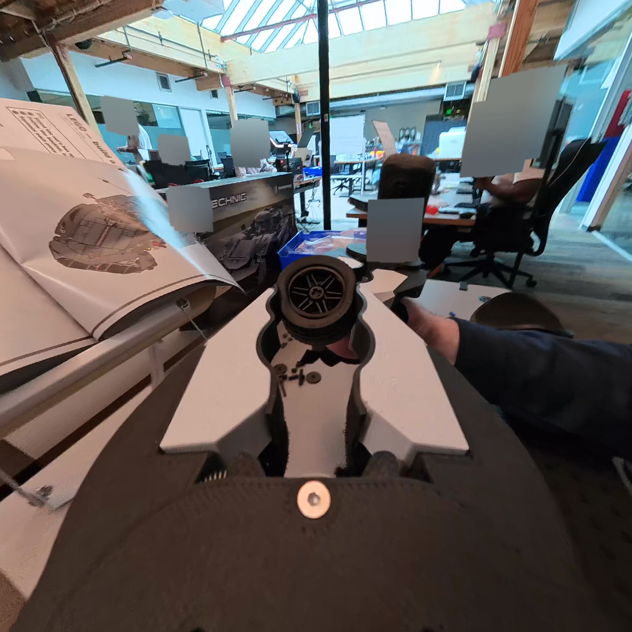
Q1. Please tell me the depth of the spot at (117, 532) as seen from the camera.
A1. Its depth is about 4.8 centimeters.

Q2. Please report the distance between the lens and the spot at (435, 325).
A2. I'd estimate 27.9 centimeters.

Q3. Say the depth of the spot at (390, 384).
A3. The depth is 7.7 centimeters.

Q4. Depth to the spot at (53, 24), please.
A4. 423.7 centimeters from the camera.

